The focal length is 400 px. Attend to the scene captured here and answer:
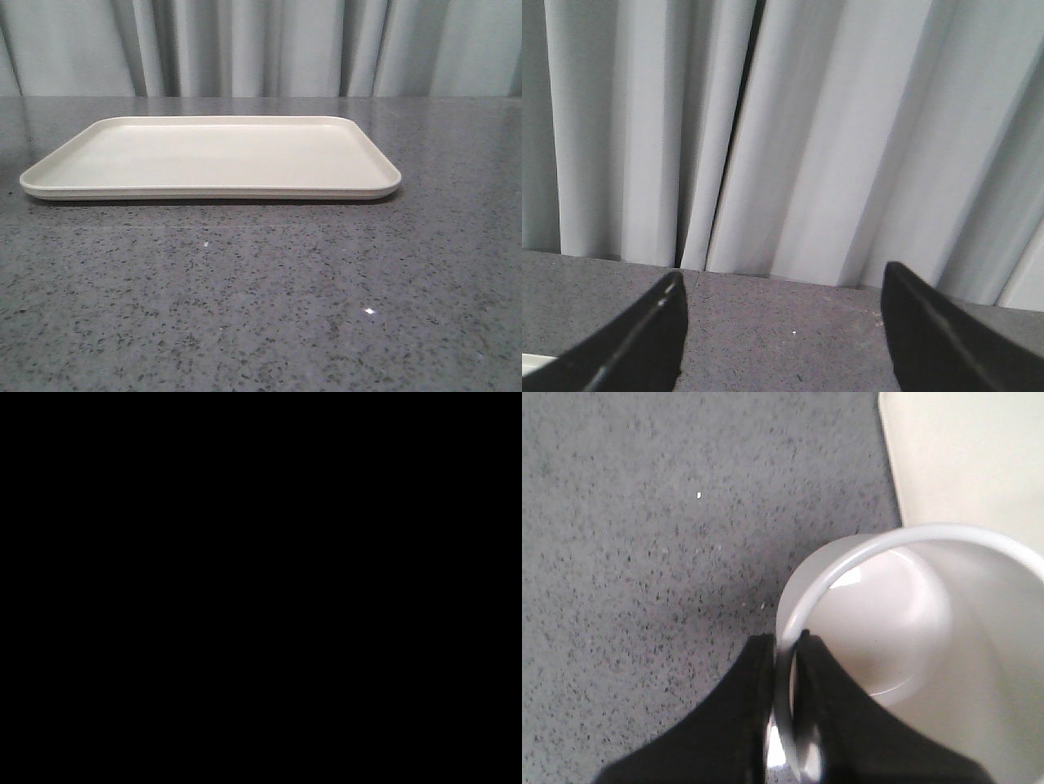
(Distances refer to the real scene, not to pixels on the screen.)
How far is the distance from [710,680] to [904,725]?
0.776 ft

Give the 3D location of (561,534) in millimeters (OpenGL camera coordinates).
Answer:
(-172, 27, -312)

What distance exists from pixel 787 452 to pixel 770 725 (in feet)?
0.821

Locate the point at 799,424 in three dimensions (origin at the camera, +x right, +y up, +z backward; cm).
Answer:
(1.3, 11.6, -32.1)

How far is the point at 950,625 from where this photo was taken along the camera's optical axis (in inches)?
7.03

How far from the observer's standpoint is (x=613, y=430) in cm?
32.5

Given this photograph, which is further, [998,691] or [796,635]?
[998,691]

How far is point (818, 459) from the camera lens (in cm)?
31.6

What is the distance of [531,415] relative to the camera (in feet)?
1.083

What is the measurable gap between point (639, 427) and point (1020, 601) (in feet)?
0.981

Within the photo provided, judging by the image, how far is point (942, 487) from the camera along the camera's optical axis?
308mm

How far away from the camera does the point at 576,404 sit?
330 mm

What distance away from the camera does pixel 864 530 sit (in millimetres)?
306

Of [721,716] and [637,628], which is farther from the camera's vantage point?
[637,628]

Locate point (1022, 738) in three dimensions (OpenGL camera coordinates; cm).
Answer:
(8.1, -5.7, -13.7)

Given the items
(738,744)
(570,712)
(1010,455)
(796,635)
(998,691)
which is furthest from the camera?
(1010,455)

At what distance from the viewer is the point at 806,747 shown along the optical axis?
3.62 inches

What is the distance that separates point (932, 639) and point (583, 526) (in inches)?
10.47

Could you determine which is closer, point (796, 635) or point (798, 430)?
point (796, 635)

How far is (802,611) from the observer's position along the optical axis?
11.0 centimetres

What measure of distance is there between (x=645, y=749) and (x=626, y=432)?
12.39 inches

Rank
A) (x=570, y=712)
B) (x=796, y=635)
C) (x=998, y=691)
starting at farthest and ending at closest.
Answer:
(x=570, y=712) > (x=998, y=691) > (x=796, y=635)

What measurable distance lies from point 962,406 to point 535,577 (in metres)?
0.356
